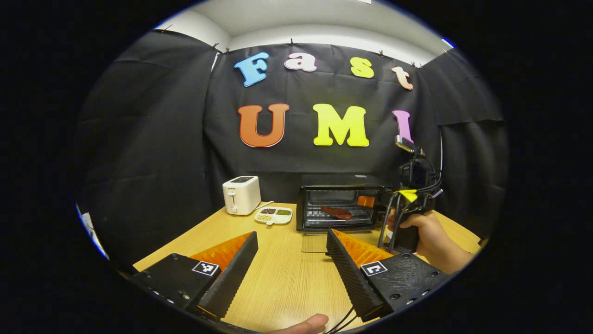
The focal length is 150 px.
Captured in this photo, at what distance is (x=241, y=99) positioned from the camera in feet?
2.48

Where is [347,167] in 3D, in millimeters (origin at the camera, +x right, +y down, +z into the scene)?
(302, -17, 814)

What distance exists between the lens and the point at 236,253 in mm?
91

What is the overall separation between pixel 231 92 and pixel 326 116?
608mm

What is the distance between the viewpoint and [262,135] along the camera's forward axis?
2.616 feet

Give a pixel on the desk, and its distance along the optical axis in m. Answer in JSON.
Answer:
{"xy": [282, 274], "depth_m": 0.273}

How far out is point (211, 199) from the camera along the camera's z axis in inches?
33.06

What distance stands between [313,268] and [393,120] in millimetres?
1002

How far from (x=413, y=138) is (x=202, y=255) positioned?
46.29 inches

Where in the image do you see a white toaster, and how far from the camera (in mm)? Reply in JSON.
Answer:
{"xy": [240, 195], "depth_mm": 563}

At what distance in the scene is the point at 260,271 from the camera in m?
0.28

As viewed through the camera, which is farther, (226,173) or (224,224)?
(226,173)

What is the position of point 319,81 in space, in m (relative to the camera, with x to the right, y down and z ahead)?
(0.157, -0.625, 0.755)

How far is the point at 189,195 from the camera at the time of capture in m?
0.68

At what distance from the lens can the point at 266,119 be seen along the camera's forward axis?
785mm

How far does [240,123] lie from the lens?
0.78m

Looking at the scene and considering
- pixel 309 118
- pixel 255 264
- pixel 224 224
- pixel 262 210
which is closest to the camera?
pixel 255 264

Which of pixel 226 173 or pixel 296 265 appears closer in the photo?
pixel 296 265

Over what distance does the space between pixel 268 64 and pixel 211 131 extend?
613 millimetres
